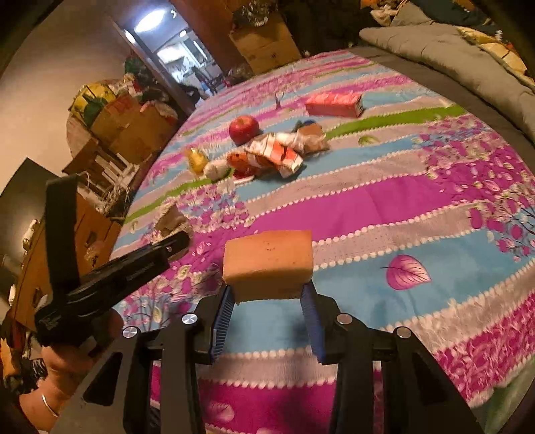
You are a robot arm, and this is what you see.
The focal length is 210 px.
From the image, the width of the orange sponge block at (272, 264) is estimated at 4.7 cm.
Of the cloth at (389, 204) and the orange sponge block at (272, 264), the camera is closer to the orange sponge block.
